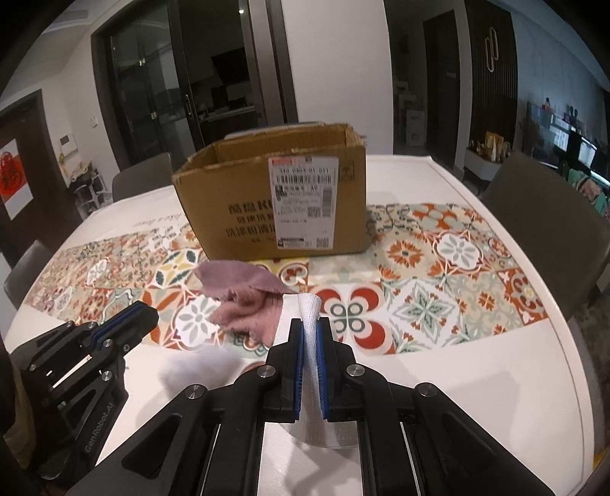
The image puts the pink towel at (244, 301) at a depth of twenty-five centimetres.
The open cardboard box at (275, 191) sits twenty-five centimetres from the camera.
The depth of the patterned tablecloth at (439, 275) is twenty-seven centimetres.
The worktop at (477, 366) and the patterned tablecloth at (439, 275) sit about thirteen centimetres from each other.
Pixel (301, 336) lies at roughly ten centimetres from the camera.
In camera coordinates, the worktop at (477, 366) has a depth of eighteen centimetres.
The camera sees pixel (215, 75) at a depth of two hundred fifty-two centimetres.
In the depth comparison of pixel (216, 351) and pixel (294, 136), the closer one is pixel (216, 351).
